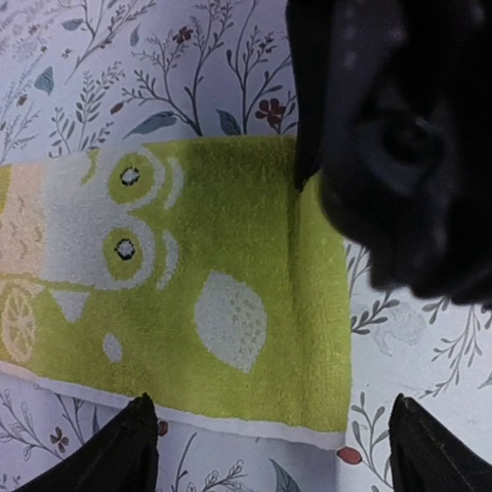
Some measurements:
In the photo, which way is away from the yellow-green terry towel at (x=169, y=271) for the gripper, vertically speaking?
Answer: down
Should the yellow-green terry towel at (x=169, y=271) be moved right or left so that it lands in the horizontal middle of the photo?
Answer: right
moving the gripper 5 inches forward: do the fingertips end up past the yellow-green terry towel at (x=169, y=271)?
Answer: yes
